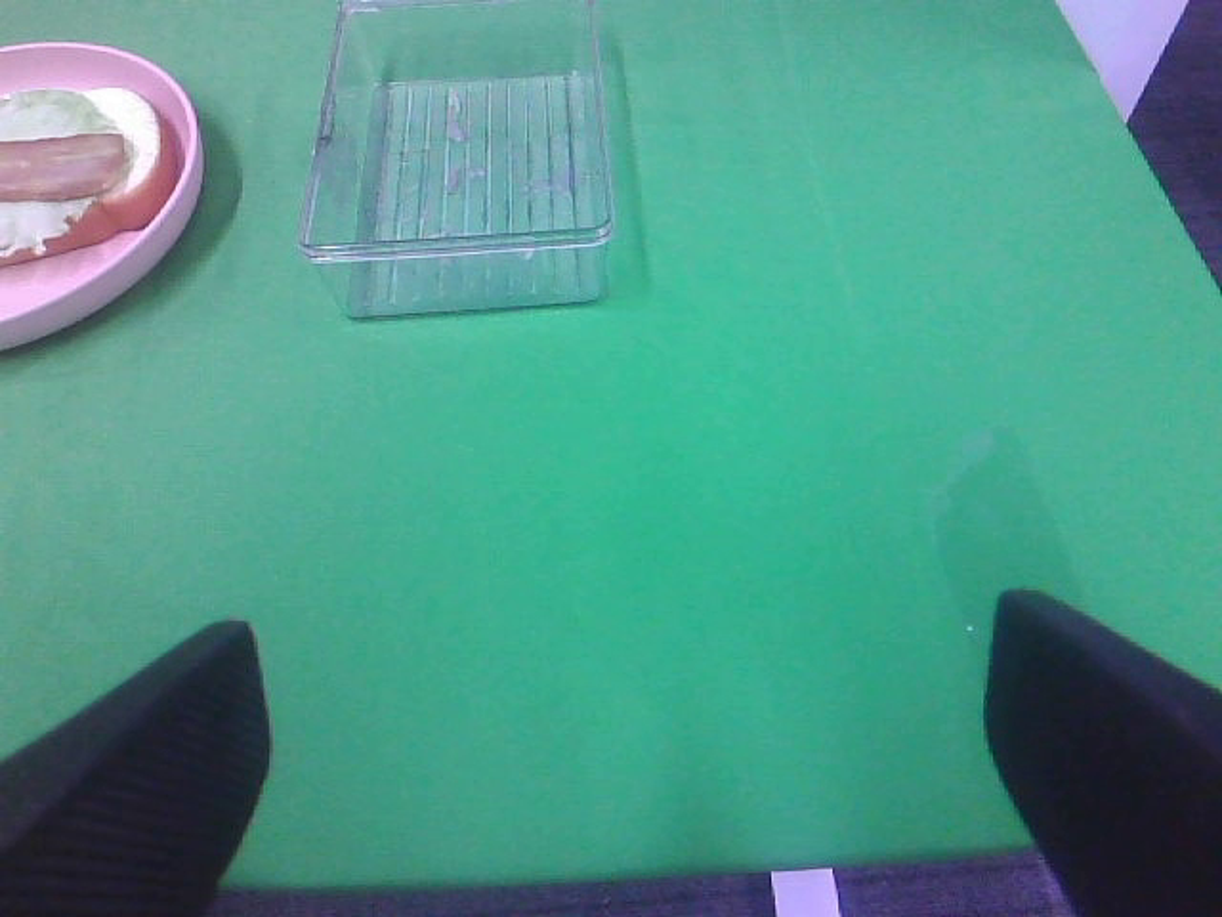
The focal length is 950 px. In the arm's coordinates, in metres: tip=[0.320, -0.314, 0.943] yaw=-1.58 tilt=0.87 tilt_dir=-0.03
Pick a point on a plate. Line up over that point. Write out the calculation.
Plate: at (48, 295)
Spot straight below the gripper: (579, 849)
Gap right in the image ≈ -0.241 m
Gap up in the image ≈ 0.234 m
Image right, in the arm's axes = (cos(yaw), sin(yaw)) = (cos(-1.58), sin(-1.58)) = (-0.009, -1.000)
Image up, in the arm's axes = (-sin(yaw), cos(yaw)) = (1.000, -0.009)
Move = gap right × image right + gap up × image up = -0.241 × (-0.009, -1.000) + 0.234 × (1.000, -0.009) = (0.236, 0.239) m
Goal = tip + move = (0.320, -0.314) + (0.236, 0.239) = (0.556, -0.075) m
Length of the move = √(0.236² + 0.239²) = 0.336 m
Lined up before moving (within 0.02 m)? 0.336 ≥ 0.02, so no
